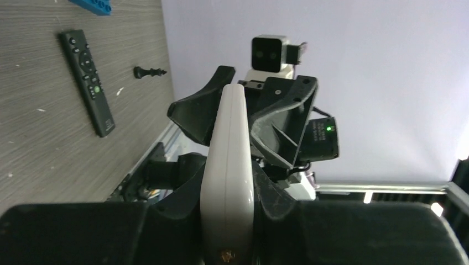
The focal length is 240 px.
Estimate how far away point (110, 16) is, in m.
0.400
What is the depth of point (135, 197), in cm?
46.9
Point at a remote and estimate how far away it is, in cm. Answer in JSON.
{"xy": [88, 81], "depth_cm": 33.2}
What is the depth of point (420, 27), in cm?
63.3
